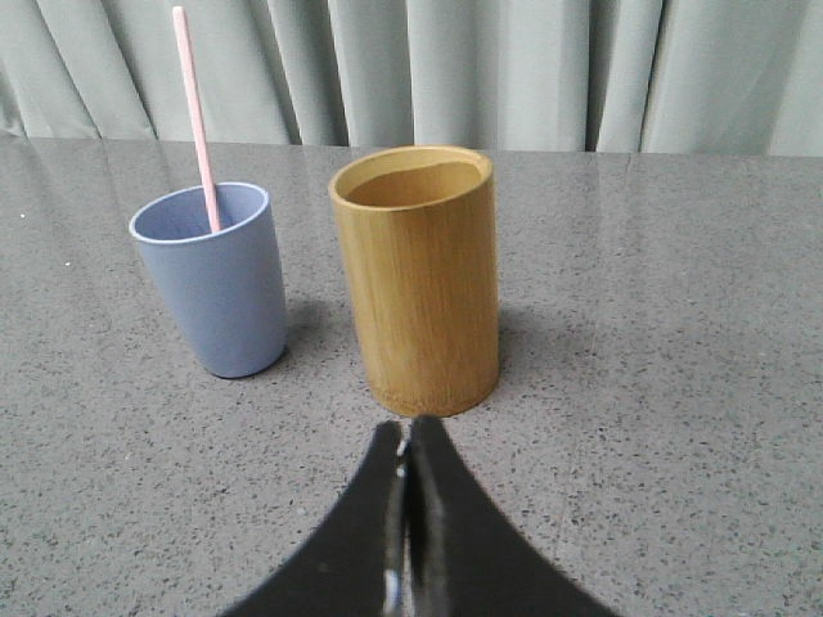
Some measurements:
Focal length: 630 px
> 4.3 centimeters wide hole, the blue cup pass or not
no
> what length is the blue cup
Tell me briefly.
Probably 12.0 centimeters.
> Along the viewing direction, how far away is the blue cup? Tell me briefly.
Estimated at 34.9 centimeters.
